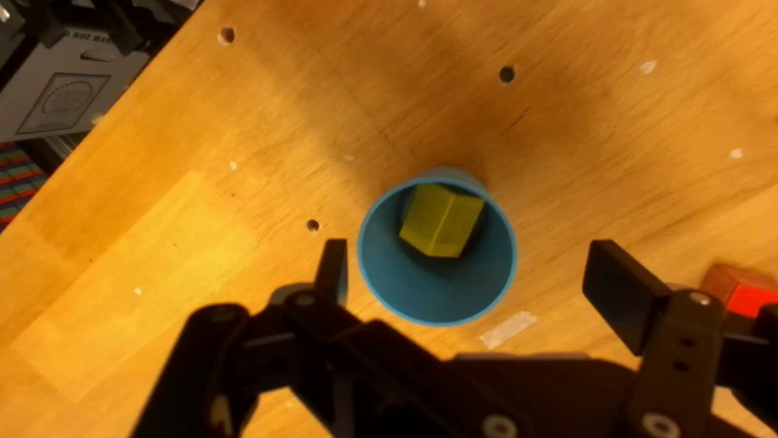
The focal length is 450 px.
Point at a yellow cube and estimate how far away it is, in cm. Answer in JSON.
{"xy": [444, 210], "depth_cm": 23.2}
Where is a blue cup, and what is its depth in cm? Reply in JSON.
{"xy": [441, 292], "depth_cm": 23.1}
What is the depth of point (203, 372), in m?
0.09
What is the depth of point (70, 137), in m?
1.10
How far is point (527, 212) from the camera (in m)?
0.28
